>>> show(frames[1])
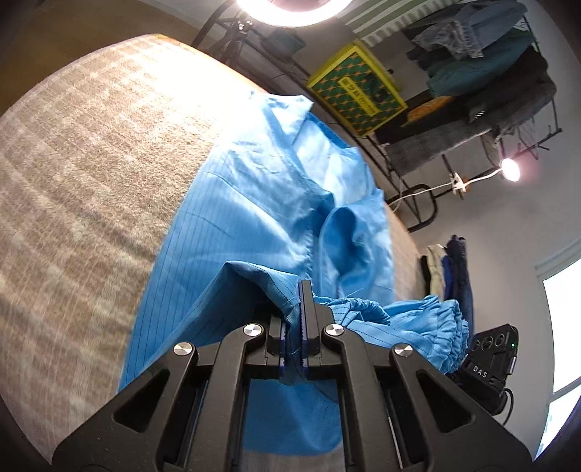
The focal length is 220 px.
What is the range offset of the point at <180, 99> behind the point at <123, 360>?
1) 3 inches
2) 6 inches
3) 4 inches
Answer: 3) 4 inches
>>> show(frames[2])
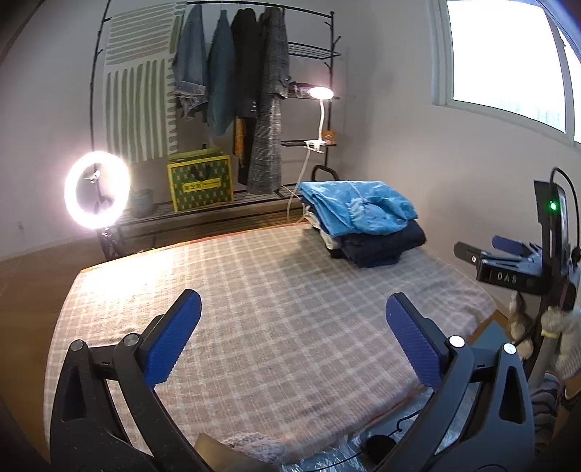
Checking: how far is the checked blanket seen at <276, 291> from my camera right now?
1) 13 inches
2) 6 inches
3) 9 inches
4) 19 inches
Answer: 4) 19 inches
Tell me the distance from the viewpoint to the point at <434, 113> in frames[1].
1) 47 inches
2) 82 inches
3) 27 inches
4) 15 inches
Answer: 3) 27 inches
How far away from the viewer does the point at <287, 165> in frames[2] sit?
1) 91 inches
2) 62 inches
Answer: 2) 62 inches
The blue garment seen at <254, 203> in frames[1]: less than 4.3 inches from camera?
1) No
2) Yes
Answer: 1) No
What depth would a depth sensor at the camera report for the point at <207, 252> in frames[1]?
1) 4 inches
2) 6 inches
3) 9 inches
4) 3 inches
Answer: 2) 6 inches
